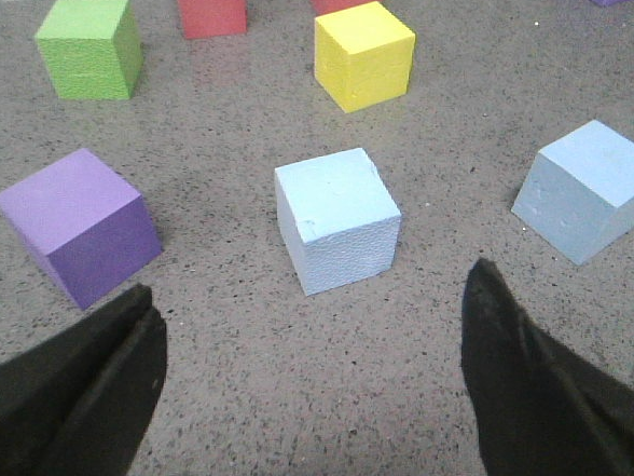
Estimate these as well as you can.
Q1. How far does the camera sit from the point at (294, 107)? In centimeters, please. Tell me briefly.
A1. Measured from the camera, the point at (294, 107) is 44.9 centimetres away.

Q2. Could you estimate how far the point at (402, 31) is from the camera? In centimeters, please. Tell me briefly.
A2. In this image, the depth of the point at (402, 31) is roughly 41.5 centimetres.

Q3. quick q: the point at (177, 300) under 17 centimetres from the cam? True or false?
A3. false

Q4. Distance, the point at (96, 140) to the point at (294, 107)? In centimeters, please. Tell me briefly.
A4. The point at (294, 107) lies at a distance from the point at (96, 140) of about 16.2 centimetres.

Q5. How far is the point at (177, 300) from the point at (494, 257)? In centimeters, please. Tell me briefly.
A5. The distance separating the point at (177, 300) and the point at (494, 257) is roughly 20.8 centimetres.

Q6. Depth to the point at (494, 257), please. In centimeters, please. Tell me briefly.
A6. The depth of the point at (494, 257) is 35.3 centimetres.

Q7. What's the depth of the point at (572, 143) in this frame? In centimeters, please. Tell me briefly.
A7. The z-distance from the camera to the point at (572, 143) is 33.2 centimetres.

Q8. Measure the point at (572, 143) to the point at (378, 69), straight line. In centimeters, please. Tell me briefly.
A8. A string stretched from the point at (572, 143) to the point at (378, 69) would measure 16.3 centimetres.

